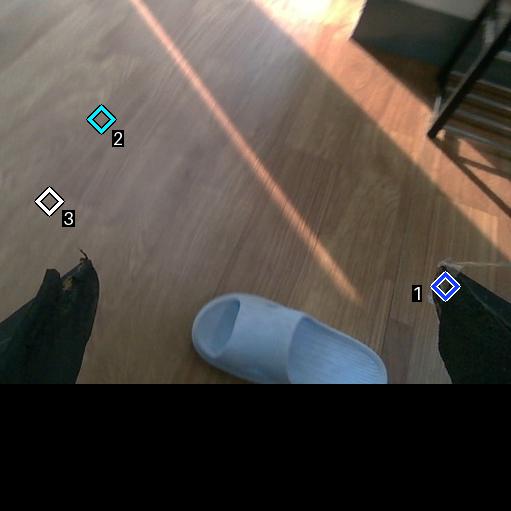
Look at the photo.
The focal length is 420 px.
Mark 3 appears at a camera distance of 585 mm.
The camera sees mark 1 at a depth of 97 mm.
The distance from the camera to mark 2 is 696 mm.
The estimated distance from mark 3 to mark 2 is 182 mm.
